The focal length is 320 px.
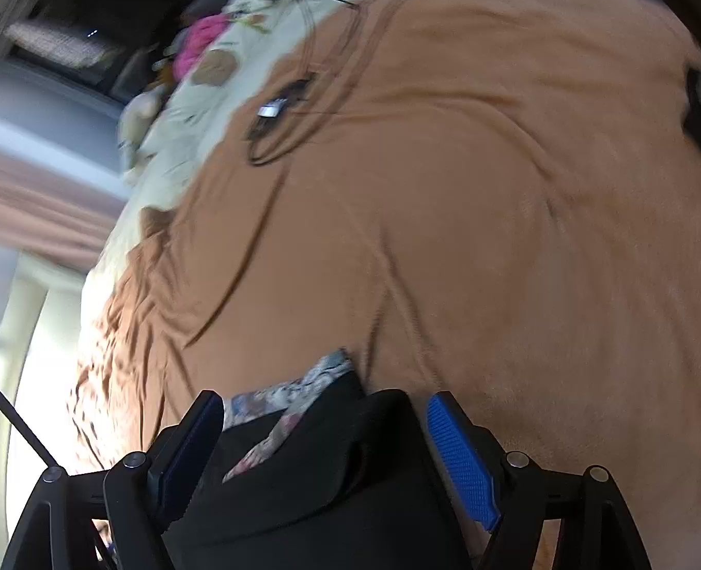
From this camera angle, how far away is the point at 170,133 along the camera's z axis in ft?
3.621

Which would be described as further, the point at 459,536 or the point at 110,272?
the point at 110,272

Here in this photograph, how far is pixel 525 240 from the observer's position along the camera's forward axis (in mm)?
196

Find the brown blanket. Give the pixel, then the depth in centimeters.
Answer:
[484, 221], 22.1 centimeters

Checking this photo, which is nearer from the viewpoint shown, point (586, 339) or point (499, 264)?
point (586, 339)

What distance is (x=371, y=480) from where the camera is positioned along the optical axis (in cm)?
18.6

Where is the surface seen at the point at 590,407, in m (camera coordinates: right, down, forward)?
(0.134, 0.064, 0.134)

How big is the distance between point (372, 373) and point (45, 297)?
178.1 centimetres

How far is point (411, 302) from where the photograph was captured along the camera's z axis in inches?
9.59

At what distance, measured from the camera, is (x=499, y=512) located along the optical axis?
0.054 m

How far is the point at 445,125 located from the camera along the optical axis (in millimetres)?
268

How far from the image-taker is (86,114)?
50.13 inches

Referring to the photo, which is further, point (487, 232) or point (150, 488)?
point (487, 232)

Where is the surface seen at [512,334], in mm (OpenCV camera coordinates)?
(101, 29, 184)

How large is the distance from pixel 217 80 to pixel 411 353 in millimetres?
1319

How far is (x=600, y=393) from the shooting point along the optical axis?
0.133 meters

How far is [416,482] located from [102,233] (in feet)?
5.318

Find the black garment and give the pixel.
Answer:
(314, 484)

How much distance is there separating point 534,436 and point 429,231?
169mm
